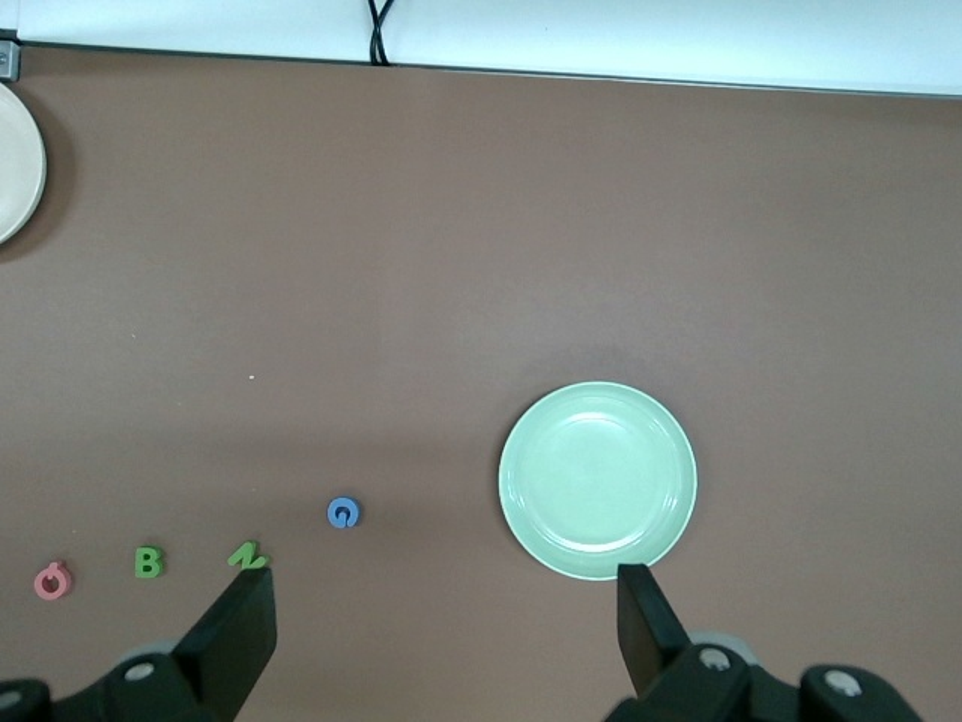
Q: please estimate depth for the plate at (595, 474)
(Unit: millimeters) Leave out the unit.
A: 598
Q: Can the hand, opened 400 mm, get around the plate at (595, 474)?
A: yes
